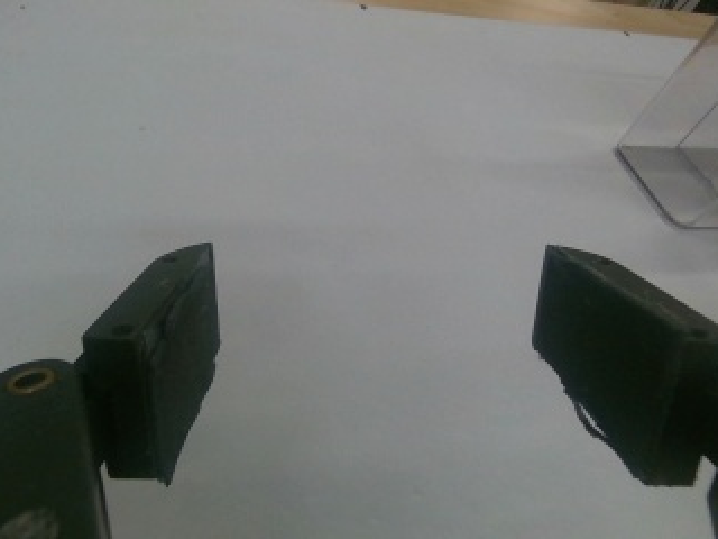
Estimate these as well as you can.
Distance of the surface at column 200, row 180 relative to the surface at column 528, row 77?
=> 20.8 cm
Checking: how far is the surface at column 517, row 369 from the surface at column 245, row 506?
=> 9.8 cm
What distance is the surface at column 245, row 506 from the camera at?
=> 12.3 cm
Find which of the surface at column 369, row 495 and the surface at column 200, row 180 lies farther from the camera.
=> the surface at column 200, row 180
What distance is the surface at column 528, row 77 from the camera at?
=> 29.3 cm
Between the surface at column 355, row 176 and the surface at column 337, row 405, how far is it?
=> 10.1 cm
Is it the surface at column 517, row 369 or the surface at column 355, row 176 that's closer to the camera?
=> the surface at column 517, row 369
